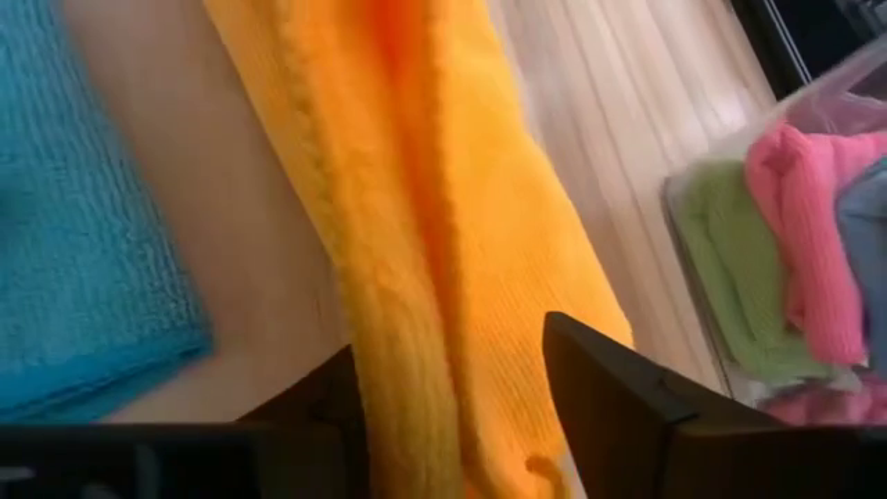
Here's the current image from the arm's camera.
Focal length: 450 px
[request] From the wrist camera view, how far is the blue towel at [103, 323] from the fingertips? (in cm)
[reply] 8.8 cm.
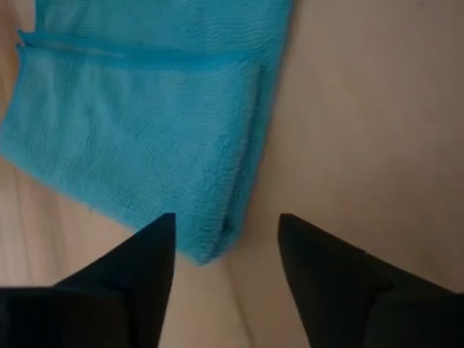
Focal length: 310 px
[request] From the wrist camera view, how far is the sky blue towel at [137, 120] from the fingertips? (in cm)
[reply] 8.8 cm.
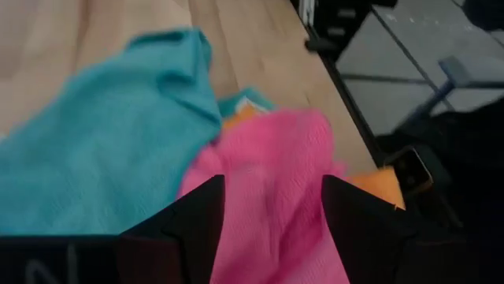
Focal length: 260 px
[request] From the wrist camera view, how far is the blue towel at [97, 158] from the fingertips? (in cm)
[reply] 17.4 cm.
